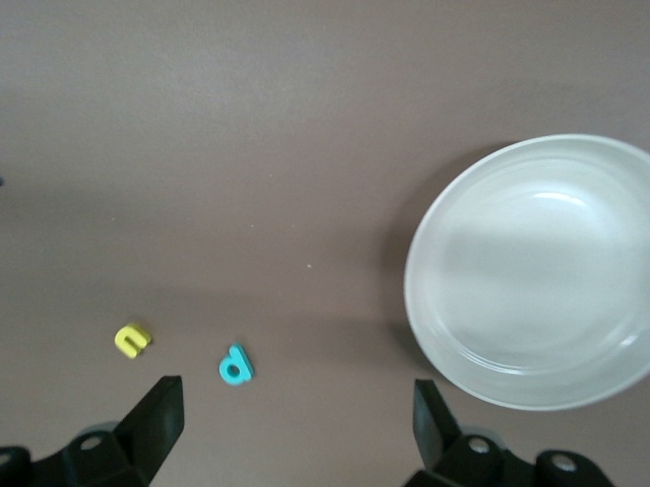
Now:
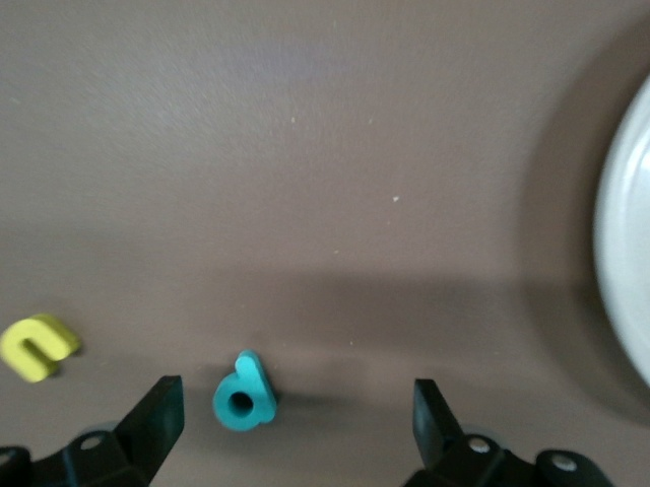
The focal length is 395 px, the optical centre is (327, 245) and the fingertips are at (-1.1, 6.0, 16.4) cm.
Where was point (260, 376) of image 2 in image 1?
[242, 357]
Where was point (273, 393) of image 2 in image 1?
[250, 365]
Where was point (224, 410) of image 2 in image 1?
[225, 373]
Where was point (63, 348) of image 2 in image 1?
[144, 341]
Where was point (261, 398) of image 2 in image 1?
[243, 368]
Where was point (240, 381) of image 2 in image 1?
[232, 359]
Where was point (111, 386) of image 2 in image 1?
[168, 360]
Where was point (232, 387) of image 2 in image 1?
[228, 362]
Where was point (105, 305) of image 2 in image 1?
[163, 319]
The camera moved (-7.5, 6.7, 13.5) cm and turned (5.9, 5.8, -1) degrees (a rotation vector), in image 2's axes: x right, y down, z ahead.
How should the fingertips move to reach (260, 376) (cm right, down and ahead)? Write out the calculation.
Same point in image 1: (242, 357)
Lens distortion: small
Without the rotation = (242, 357) rotated by (-5.9, -5.8, 1) degrees = (193, 404)
Disparity in x = 193 - 260 = -67 px
Pixels from centre = 193 - 327 = -134 px
Depth = (focal length * move right - pixels from centre * move ahead) / disparity = (395 * (-7.5) - (-134) * 13.5) / (-67) = (-2962.5 - (-1809)) / (-67) = -1153.5 / (-67) = 17.2 cm
Right of the camera = (x - centre x) * depth / focal length = (260 - 327) * 17.2 / 395 = -2.9 cm
Down from the camera = (y - centre y) * depth / focal length = (376 - 245) * 17.2 / 395 = 5.7 cm
From the fingertips = (right, down, depth) - fingertips = (-2.9, 5.7, 17.2) - (-1.1, 6.0, 16.4) = (-1.8, -0.3, 0.8) cm
Is that point where the fingertips would close? maybe
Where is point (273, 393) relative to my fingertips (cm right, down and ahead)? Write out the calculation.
Same point in image 1: (250, 365)
Lens distortion: small
Without the rotation = (250, 365) rotated by (-5.9, -5.8, 1) degrees = (201, 413)
Disparity in x = 201 - 273 = -72 px
Pixels from centre = 201 - 327 = -126 px
Depth = (focal length * move right - pixels from centre * move ahead) / disparity = (395 * (-7.5) - (-126) * 13.5) / (-72) = (-2962.5 - (-1701)) / (-72) = -1261.5 / (-72) = 17.5 cm
Right of the camera = (x - centre x) * depth / focal length = (273 - 327) * 17.5 / 395 = -2.4 cm
Down from the camera = (y - centre y) * depth / focal length = (393 - 245) * 17.5 / 395 = 6.6 cm
From the fingertips = (right, down, depth) - fingertips = (-2.4, 6.6, 17.5) - (-1.1, 6.0, 16.4) = (-1.3, 0.6, 1.1) cm
Is that point where the fingertips would close? maybe
